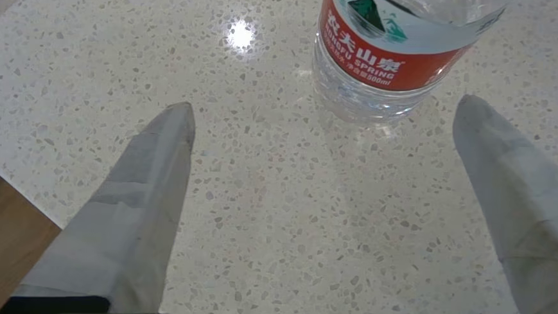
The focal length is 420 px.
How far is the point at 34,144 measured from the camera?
24.7cm

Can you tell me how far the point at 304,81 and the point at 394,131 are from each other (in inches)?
2.37

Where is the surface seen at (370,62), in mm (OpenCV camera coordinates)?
(35, -37, 160)

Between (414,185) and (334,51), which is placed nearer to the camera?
(334,51)

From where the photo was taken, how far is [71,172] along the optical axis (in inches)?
9.51

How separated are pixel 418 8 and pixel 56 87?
0.722 ft

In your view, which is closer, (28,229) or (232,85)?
(232,85)

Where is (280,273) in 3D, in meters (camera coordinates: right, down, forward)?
(0.001, 0.061, 0.223)

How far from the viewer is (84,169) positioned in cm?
24.2

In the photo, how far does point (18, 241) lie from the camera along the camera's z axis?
1115 mm

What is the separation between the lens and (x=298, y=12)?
258mm

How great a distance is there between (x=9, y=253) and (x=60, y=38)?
3.493 feet

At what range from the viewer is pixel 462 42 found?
0.140 meters

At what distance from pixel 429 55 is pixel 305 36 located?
0.397ft

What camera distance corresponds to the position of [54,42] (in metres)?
0.261

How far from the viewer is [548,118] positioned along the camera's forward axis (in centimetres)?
23.7

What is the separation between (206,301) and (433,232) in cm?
12.4

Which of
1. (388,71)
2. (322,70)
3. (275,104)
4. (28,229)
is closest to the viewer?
(388,71)

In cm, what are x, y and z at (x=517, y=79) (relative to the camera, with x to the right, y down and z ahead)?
(14.2, -4.6, 24.3)

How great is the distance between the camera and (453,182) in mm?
229

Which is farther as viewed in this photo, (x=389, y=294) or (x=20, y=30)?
(x=20, y=30)

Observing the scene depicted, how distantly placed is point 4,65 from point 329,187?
21.1 centimetres

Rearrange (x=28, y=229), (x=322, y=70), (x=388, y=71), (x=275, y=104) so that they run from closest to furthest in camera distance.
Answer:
(x=388, y=71) → (x=322, y=70) → (x=275, y=104) → (x=28, y=229)
